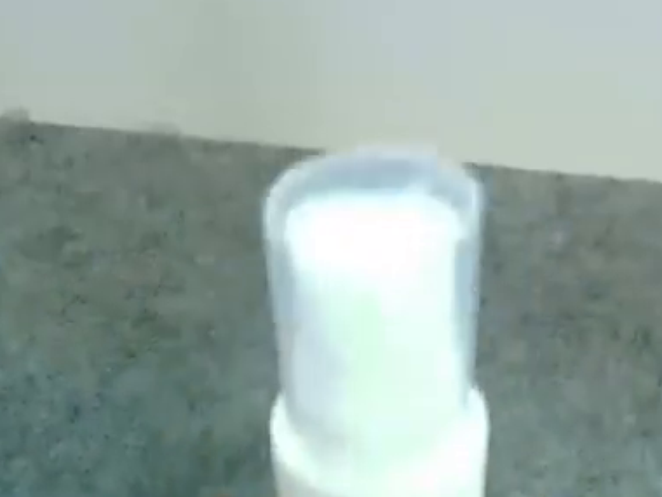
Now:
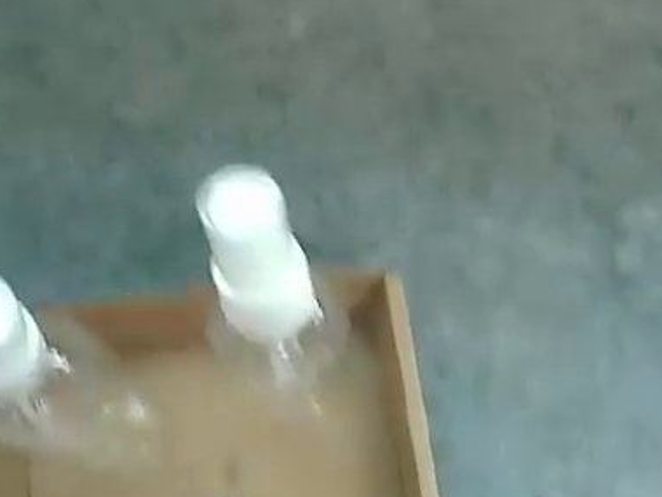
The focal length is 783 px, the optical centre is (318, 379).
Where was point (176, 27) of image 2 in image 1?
[243, 224]
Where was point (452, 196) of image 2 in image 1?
[612, 435]
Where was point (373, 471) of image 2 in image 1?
out of view
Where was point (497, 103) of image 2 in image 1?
out of view
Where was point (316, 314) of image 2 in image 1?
out of view
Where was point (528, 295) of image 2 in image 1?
out of view
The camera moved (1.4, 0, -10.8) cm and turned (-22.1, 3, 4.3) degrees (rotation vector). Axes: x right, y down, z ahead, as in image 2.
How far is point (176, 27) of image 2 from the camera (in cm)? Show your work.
Match in image 1: (243, 224)
Lens distortion: small
Corrected for the turn = (243, 224) rotated by (22.1, -3, -4.3) degrees = (158, -128)
Shift in y = -128 - 27 = -155 px
Pixels from centre = -128 - 379 = -507 px
Depth = (focal length * move down - pixels from centre * move ahead) / shift = (783 * 0 - (-507) * (-10.8)) / (-155) = (0 - 5475.6) / (-155) = -5475.6 / (-155) = 35.3 cm
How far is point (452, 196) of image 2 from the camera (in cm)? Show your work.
Match in image 1: (612, 435)
Lens distortion: small
Corrected for the turn = (612, 435) rotated by (22.1, -3, -4.3) degrees = (572, 104)
Shift in x = 572 - 452 = 120 px
Pixels from centre = 572 - 318 = 254 px
Depth = (focal length * move right - pixels from centre * move ahead) / shift = (783 * 1.4 - 254 * (-10.8)) / 120 = (1096.2 - (-2743.2)) / 120 = 3839.4 / 120 = 32.0 cm
